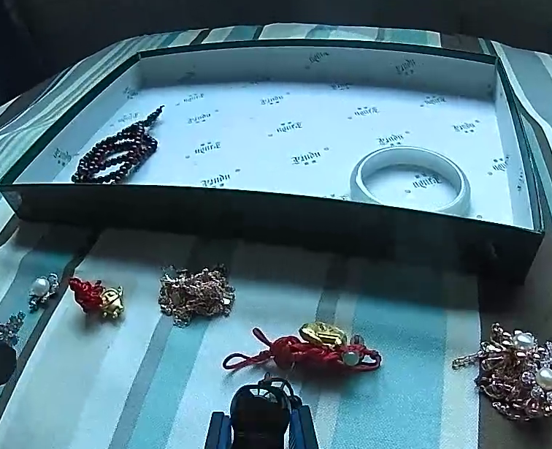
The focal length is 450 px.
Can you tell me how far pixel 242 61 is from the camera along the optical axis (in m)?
0.383

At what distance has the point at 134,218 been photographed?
249 millimetres

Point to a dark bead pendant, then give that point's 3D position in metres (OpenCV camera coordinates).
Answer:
[256,447], at (-0.005, 0.059, 0.108)

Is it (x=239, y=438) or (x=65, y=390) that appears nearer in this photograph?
(x=239, y=438)

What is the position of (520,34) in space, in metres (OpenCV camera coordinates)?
(0.414, -0.347, 0.640)

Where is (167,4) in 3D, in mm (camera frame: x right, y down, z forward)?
(-201, -437, 780)

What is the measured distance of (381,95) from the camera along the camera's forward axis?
0.339 meters

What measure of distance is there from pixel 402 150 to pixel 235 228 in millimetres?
114

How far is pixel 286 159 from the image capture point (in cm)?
28.6

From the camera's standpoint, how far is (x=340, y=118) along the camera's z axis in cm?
31.7

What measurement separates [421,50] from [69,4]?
801 millimetres

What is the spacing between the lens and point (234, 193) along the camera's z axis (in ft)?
0.697

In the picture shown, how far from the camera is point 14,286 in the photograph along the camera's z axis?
9.45 inches

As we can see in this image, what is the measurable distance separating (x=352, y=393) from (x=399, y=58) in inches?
10.92

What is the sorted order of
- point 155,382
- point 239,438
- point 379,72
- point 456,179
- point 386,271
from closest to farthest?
1. point 239,438
2. point 155,382
3. point 386,271
4. point 456,179
5. point 379,72

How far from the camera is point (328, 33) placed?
465 mm

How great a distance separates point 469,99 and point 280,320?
0.249m

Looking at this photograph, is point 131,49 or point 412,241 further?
point 131,49
